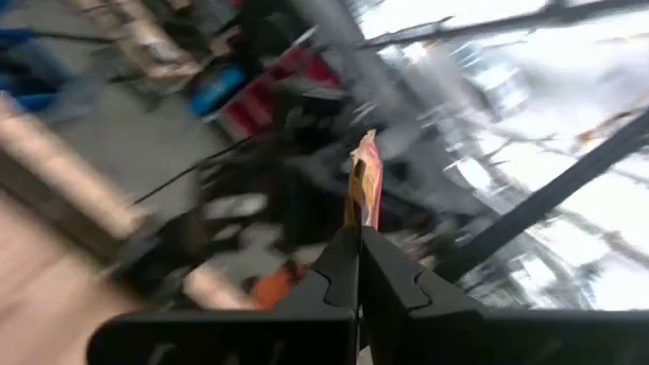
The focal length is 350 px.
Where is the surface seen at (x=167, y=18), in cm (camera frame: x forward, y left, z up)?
(351.3, 161.0, 168.1)

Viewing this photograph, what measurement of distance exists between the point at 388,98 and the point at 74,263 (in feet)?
13.617

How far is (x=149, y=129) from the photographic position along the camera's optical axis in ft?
10.125

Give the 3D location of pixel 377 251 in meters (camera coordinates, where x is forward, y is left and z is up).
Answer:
(0.085, -0.013, -0.017)

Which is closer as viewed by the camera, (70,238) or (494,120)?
(70,238)

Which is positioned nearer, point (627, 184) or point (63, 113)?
point (63, 113)

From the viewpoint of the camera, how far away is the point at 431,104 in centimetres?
420.2

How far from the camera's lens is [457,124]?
4.137m

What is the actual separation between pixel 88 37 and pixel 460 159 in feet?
13.312

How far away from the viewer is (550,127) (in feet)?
12.097

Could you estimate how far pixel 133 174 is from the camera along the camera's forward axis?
8.047ft

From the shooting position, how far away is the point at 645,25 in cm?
236.7

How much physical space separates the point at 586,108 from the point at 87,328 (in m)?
3.920

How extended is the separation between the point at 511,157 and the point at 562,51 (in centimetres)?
124.6

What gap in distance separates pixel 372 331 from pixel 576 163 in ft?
2.282

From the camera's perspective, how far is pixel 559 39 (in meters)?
3.028

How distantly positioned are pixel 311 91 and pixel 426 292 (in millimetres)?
223

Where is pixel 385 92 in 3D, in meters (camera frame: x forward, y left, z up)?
(4.312, -0.758, 1.124)

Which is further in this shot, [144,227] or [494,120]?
[494,120]

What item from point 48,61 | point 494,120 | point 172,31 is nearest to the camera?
point 48,61

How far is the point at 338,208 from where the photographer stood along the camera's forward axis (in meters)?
0.224

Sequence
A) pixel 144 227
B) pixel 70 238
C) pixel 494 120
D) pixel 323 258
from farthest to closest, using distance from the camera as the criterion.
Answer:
pixel 494 120 → pixel 144 227 → pixel 70 238 → pixel 323 258

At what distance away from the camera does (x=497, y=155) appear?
397.9 cm
